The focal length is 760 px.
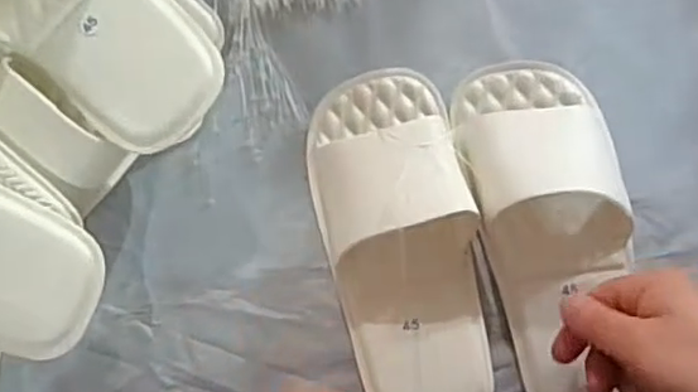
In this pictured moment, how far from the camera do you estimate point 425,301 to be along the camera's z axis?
0.477 metres

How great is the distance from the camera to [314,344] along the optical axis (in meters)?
0.483

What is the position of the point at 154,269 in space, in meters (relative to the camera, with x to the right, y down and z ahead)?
(-0.129, 0.049, 0.499)

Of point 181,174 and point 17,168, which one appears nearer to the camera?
point 17,168

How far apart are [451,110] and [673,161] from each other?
151 mm

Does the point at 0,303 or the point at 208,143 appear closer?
the point at 0,303

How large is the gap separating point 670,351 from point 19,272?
1.156 ft

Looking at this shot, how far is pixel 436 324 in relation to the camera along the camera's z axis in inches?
18.66

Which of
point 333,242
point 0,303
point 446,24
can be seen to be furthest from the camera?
point 446,24

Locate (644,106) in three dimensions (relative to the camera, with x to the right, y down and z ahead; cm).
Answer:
(20.0, -6.1, 52.3)

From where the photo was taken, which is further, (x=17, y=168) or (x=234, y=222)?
(x=234, y=222)

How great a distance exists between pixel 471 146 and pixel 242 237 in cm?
16.2

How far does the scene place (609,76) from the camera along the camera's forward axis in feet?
1.741

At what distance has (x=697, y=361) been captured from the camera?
14.83 inches

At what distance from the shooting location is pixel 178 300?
0.493 metres

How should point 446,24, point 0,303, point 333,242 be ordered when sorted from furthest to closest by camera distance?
point 446,24 > point 333,242 > point 0,303

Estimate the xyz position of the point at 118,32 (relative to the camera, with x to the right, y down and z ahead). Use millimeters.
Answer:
(-142, -101, 459)

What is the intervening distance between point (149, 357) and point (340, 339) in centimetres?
12.3

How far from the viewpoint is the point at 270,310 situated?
492mm

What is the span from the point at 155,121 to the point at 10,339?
0.151 m

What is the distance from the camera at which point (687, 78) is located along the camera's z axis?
0.526m

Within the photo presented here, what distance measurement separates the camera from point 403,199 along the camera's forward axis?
468 millimetres

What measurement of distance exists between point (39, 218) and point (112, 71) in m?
0.099
